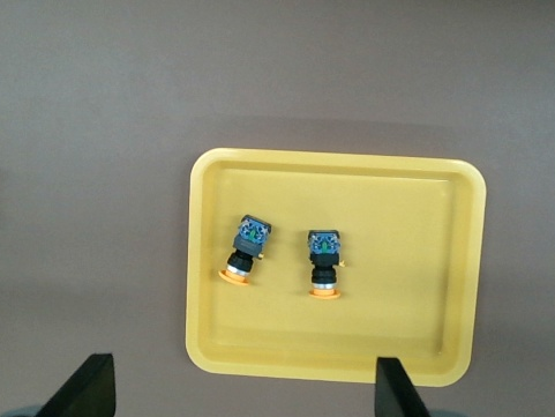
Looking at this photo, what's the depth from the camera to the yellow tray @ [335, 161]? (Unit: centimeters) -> Around 50.1 cm.
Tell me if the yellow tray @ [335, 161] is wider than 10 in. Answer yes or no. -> Yes
